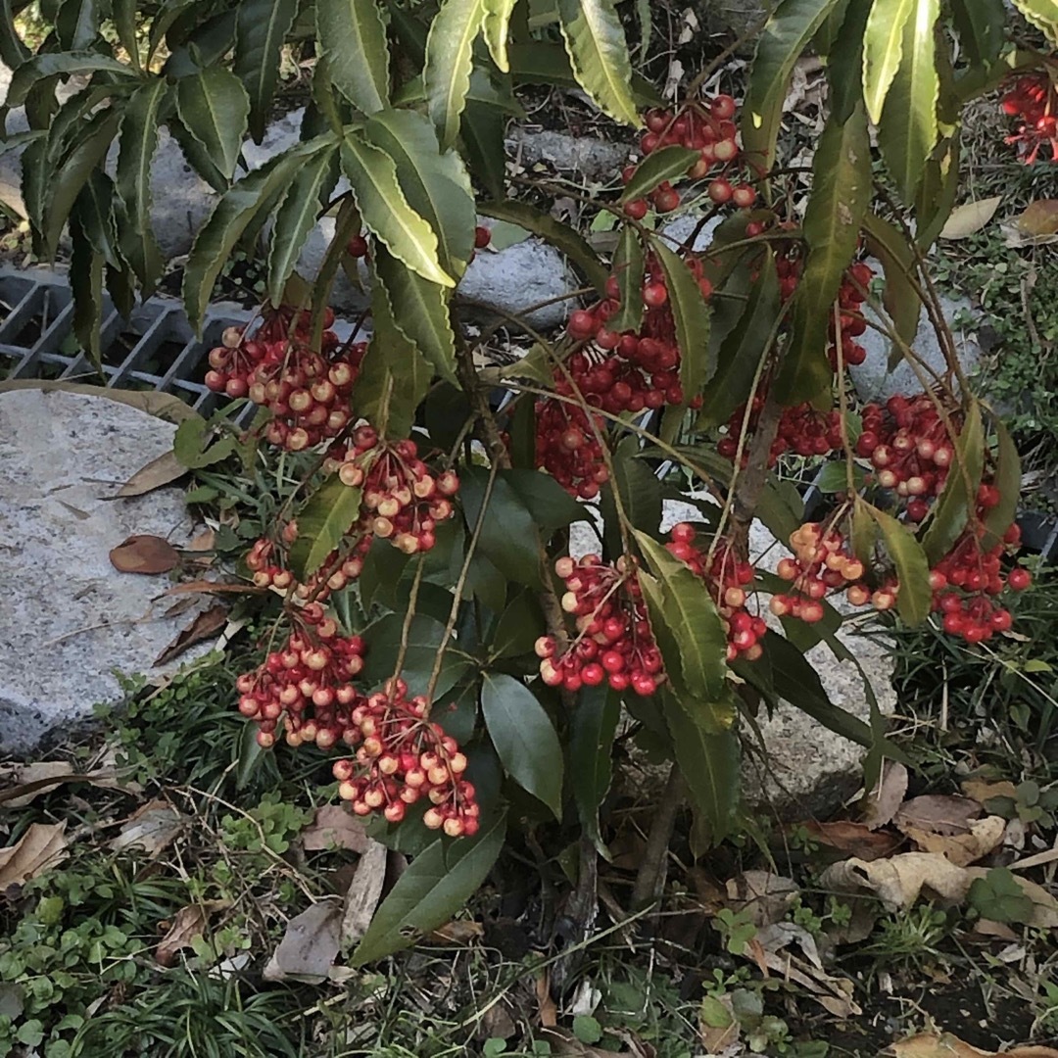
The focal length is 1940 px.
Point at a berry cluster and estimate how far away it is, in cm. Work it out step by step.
Location: (288, 375)
Edge pixels: (224, 335), (349, 411)
Apparent span = √((349 − 224)² + (411 − 335)²) = 146 px
True span ≈ 8.4 cm
Depth = focal length × true span / apparent span = 1940 × 8.4 / 146 = 111.6 cm
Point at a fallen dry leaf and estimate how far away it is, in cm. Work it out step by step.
Location: (899, 878)
Edge pixels: (820, 876), (973, 880)
Apparent span = √((973 − 820)² + (880 − 876)²) = 153 px
True span ≈ 12.0 cm
Depth = focal length × true span / apparent span = 1940 × 12.0 / 153 = 152.2 cm
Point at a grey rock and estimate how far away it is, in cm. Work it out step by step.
Location: (789, 732)
Edge pixels: (687, 504), (848, 795)
Apparent span = √((848 − 687)² + (795 − 504)²) = 333 px
True span ≈ 28.0 cm
Depth = focal length × true span / apparent span = 1940 × 28.0 / 333 = 163.1 cm
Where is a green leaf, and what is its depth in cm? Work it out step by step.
Location: (827, 256)
Edge pixels: (796, 402), (858, 108)
Apparent span = √((858 − 796)² + (402 − 108)²) = 300 px
True span ≈ 16.3 cm
Depth = focal length × true span / apparent span = 1940 × 16.3 / 300 = 105.4 cm
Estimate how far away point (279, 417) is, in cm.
111.6
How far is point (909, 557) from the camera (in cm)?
109.2
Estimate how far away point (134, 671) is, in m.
1.742
